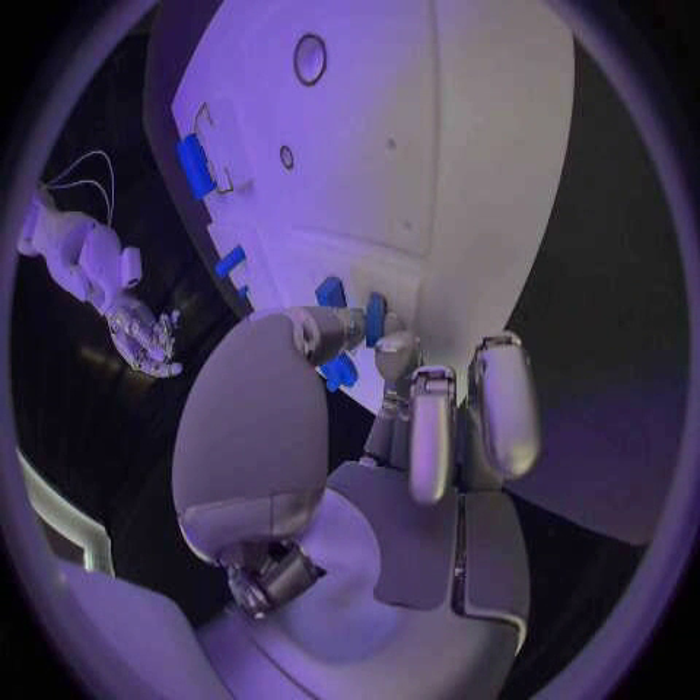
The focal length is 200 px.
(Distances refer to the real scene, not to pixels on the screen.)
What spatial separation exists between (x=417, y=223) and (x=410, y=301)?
0.039 metres

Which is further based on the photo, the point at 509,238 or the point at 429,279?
the point at 429,279

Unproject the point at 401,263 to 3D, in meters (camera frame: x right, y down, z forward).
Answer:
(0.027, -0.038, 0.100)

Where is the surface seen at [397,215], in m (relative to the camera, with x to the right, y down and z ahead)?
(0.022, -0.051, 0.083)

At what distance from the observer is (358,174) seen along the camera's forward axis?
0.081 m

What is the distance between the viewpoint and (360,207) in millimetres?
92

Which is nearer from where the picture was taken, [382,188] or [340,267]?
[382,188]

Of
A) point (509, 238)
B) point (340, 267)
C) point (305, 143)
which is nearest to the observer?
point (509, 238)

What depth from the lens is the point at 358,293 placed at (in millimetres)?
134

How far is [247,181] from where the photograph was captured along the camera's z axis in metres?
0.128

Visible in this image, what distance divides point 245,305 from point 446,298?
0.411 metres

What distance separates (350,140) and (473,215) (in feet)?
0.201

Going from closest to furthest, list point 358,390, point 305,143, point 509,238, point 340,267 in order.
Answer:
point 509,238, point 305,143, point 340,267, point 358,390

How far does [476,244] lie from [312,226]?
10.1 centimetres

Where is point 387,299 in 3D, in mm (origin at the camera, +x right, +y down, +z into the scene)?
(22, -25, 120)

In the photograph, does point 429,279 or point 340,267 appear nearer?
point 429,279

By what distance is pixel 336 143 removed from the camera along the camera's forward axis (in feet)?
0.248

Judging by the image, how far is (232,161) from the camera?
0.112m

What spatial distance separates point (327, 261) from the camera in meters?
0.136

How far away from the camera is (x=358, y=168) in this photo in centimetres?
7.9

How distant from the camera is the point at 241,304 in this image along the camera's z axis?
41.0cm

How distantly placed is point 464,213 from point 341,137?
0.207 ft
